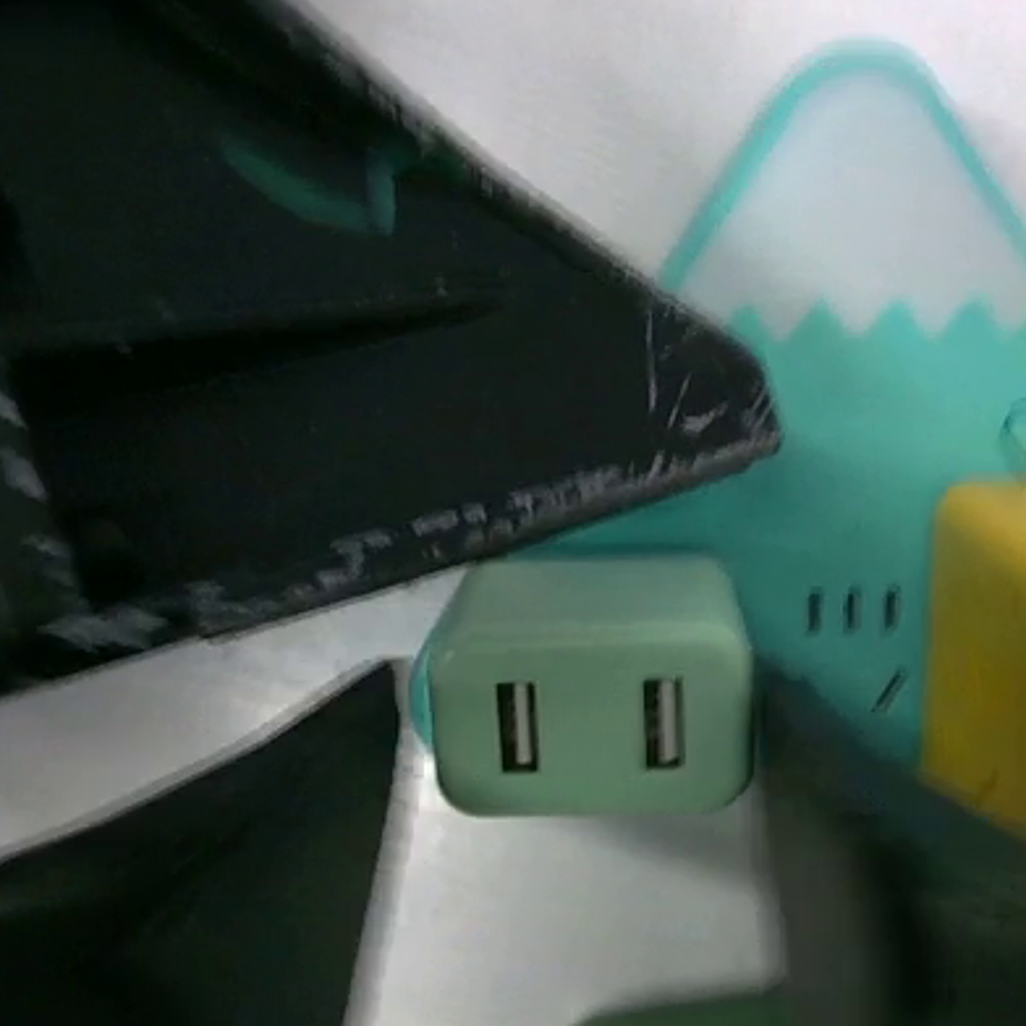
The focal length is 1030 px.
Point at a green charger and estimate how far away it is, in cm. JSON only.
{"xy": [587, 681], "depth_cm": 11.9}
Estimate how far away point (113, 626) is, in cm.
8.2
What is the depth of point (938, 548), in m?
0.162
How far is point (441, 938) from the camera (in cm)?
20.8
